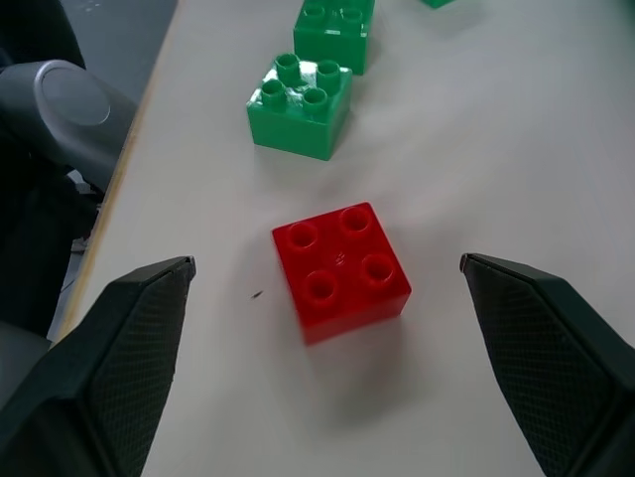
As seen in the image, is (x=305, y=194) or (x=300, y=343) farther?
(x=305, y=194)

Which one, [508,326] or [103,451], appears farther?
[508,326]

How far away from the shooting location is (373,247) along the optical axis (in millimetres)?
110

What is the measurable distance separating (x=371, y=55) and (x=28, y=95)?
0.935ft

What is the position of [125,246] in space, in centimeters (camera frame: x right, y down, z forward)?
(-6.5, 0.3, 13.6)

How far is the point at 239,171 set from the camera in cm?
15.3

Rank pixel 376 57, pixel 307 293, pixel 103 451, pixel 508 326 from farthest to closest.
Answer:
pixel 376 57
pixel 307 293
pixel 508 326
pixel 103 451

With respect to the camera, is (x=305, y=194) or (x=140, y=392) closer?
(x=140, y=392)

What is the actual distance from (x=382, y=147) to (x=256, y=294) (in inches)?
3.03

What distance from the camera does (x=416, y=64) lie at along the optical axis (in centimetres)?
18.0

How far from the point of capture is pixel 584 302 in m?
0.070

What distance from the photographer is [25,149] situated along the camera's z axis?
324mm

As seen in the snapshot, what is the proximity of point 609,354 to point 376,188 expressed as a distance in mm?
97

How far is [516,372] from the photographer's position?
0.079 m

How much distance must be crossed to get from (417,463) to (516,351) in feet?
0.144

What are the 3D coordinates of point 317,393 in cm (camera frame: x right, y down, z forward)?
(0.1, 4.4, 11.1)

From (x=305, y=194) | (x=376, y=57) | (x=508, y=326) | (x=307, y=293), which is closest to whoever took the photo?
(x=508, y=326)

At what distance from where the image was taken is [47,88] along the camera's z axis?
31.8cm

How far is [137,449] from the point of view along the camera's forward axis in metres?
0.067

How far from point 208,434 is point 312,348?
0.036m

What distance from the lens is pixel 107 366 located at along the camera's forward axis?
0.192ft

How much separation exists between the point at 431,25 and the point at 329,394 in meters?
0.180

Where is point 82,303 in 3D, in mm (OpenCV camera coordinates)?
(-74, 21, 126)
